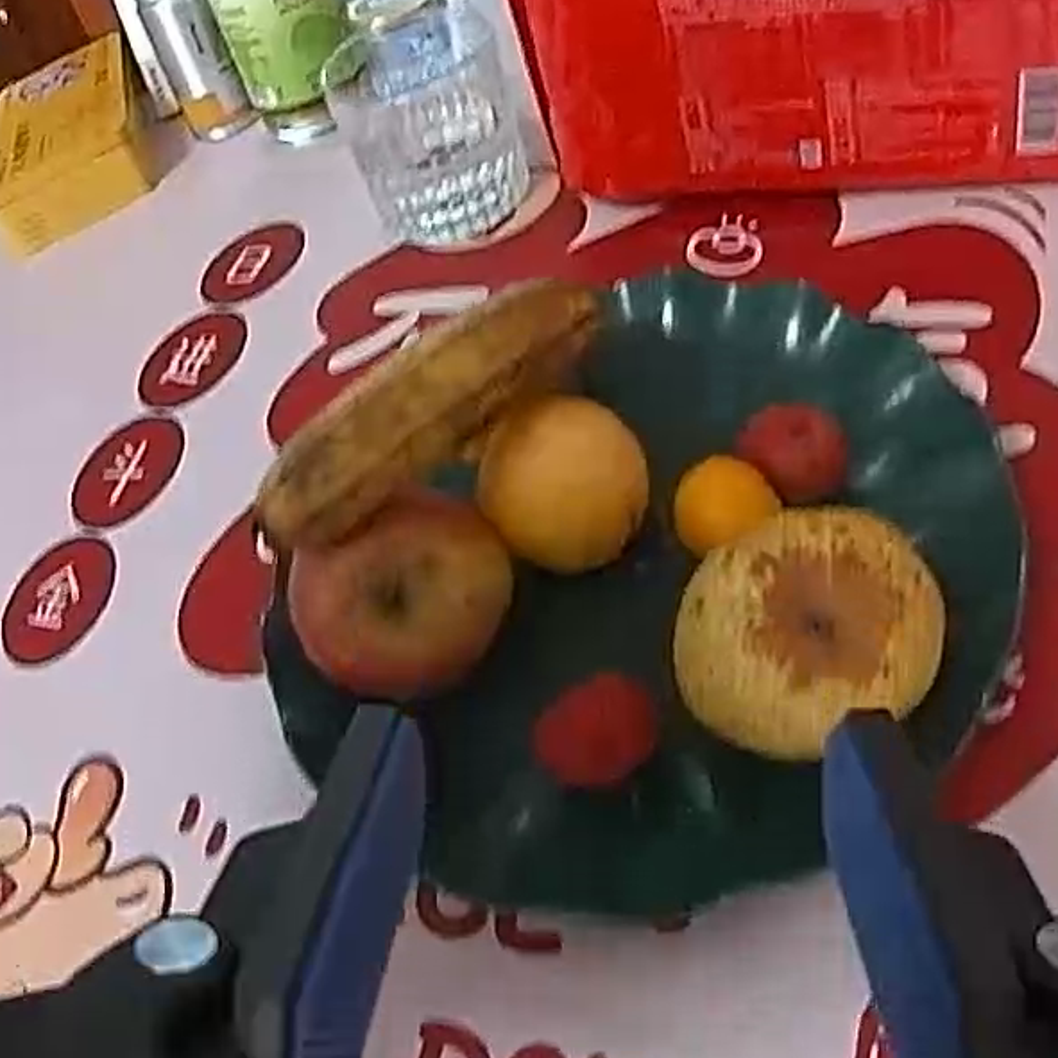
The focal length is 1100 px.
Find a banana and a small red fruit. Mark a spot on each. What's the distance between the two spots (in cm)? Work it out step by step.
Banana: pixel (414, 409), depth ≈ 29.7 cm
Small red fruit: pixel (593, 740), depth ≈ 28.7 cm
Difference across the image ≈ 10.2 cm
Depth difference = 29.7 - 28.7 = 1.0 cm
Distance = √(difference across the image² + depth difference²) = √(10.2² + 1.0²) = 10.2 cm
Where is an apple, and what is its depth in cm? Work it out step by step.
Pixel: (403, 604)
Edge pixels: (308, 657), (506, 545)
Span in pixels = √((506 - 308)² + (657 - 545)²) = 227 px
True span ≈ 6.7 cm
Distance from the camera = focal length × true span / span in pixels = 1100 × 6.7 / 227 = 32.5 cm
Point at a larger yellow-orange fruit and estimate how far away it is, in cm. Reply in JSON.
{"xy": [563, 473], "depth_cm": 32.7}
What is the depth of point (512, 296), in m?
0.328
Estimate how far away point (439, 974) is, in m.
0.280
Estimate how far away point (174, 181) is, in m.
0.605
